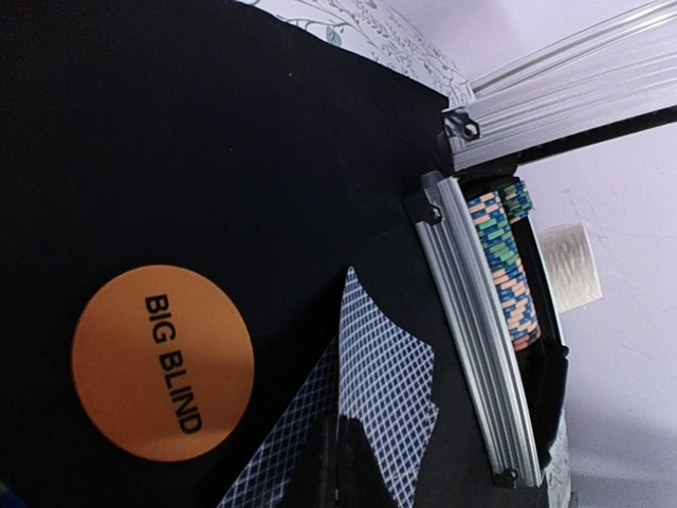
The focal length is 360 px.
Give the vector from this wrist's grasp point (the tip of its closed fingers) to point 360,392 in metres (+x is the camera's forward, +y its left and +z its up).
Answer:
(0.020, -0.008, 0.004)

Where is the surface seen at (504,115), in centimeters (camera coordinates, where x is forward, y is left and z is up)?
(15.0, -8.0, 6.3)

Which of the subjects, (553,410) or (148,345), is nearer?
(148,345)

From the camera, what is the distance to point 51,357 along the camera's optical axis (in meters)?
0.058

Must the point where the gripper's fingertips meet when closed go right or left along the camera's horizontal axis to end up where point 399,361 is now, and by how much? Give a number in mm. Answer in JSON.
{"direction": "right", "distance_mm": 25}

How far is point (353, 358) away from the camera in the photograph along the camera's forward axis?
0.391ft

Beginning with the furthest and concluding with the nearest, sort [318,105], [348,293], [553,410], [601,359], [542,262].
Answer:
1. [601,359]
2. [542,262]
3. [553,410]
4. [318,105]
5. [348,293]

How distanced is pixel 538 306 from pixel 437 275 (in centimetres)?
19.5

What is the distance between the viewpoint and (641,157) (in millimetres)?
391

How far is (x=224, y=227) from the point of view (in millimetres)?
102

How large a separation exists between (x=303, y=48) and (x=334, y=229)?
0.315ft

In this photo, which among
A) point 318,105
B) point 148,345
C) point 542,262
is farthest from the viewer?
point 542,262

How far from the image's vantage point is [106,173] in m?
0.078

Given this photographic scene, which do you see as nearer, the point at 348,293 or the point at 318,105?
the point at 348,293

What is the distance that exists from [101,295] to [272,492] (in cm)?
6.7

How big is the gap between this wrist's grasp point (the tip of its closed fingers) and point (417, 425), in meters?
0.047

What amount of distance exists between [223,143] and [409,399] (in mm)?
115

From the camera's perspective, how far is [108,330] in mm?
68

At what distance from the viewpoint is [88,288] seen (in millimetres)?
68

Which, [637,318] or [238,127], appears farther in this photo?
[637,318]

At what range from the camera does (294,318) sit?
11.2 cm

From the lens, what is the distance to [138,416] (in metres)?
0.067

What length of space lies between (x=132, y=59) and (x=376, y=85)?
0.154 meters

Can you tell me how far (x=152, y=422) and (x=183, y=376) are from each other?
14 millimetres

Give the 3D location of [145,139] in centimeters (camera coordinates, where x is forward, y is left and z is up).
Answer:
(8.9, 5.3, 3.1)

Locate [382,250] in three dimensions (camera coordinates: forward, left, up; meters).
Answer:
(0.161, -0.021, 0.000)

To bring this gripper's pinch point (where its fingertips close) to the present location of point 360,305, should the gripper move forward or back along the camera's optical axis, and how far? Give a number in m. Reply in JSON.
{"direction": "forward", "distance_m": 0.041}
